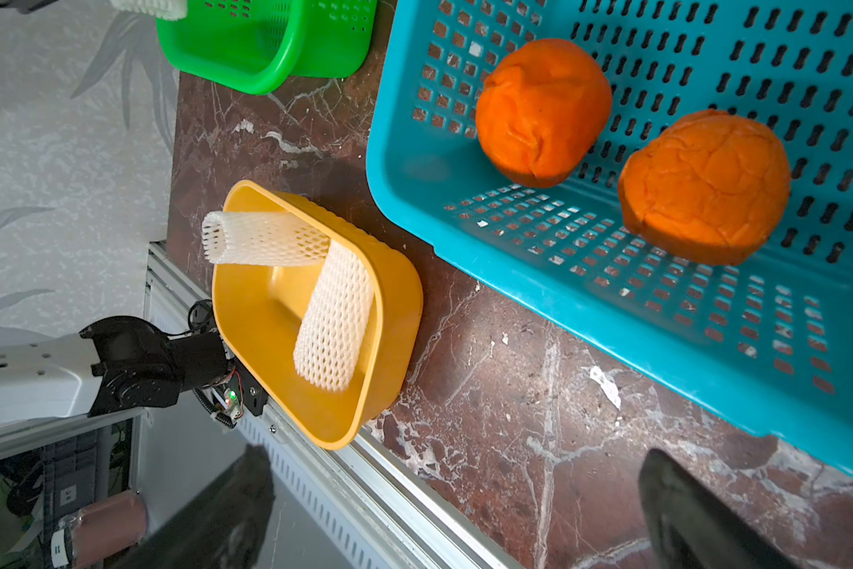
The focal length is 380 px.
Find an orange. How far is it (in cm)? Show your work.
Pixel: (545, 101)
Opposite edges: (491, 73), (590, 147)
Span in the image = √((590 − 491)² + (147 − 73)²) = 124 px
True span ≈ 6.3 cm
Distance = focal length × true span ÷ span in the image = 380 × 6.3 ÷ 124 = 19.3 cm
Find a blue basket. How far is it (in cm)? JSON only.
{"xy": [822, 19], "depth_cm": 18.3}
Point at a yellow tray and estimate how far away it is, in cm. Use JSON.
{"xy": [261, 295], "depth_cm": 44.2}
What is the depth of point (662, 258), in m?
0.187
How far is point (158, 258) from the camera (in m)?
0.661
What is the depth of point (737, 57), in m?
0.201
